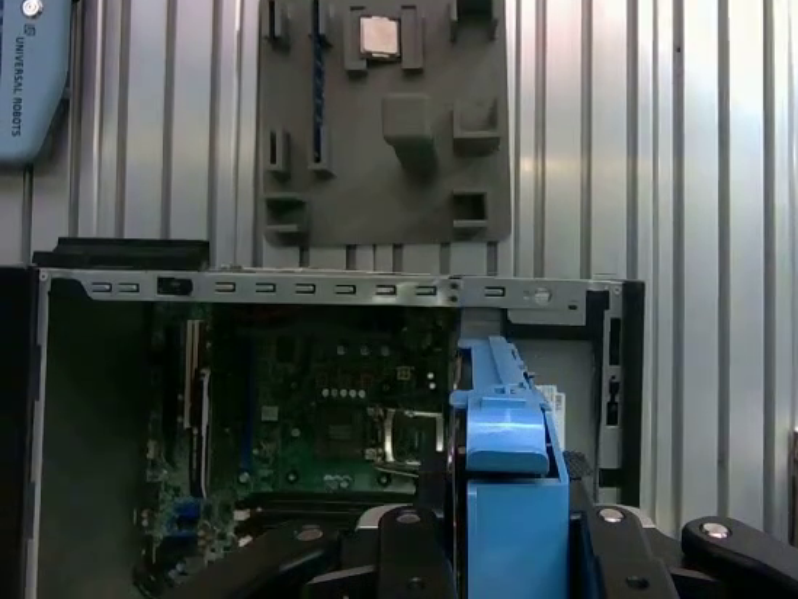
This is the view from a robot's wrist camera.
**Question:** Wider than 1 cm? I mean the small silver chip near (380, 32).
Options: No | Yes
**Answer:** Yes

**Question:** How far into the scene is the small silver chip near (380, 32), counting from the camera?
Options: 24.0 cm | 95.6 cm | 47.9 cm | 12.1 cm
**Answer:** 47.9 cm

